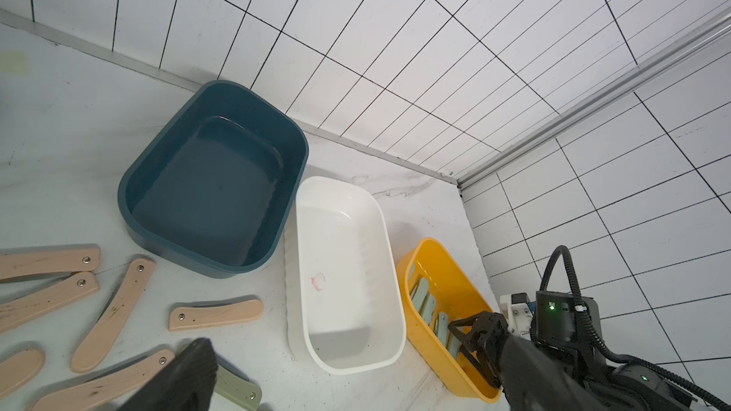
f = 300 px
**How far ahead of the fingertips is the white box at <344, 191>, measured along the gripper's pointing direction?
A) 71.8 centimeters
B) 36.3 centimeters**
B)

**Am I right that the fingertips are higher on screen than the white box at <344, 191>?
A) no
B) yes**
A)

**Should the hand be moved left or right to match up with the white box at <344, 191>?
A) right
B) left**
B)

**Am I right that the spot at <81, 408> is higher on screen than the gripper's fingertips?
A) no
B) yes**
A)

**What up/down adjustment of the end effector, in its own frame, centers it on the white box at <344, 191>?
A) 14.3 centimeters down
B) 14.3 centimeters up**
A)

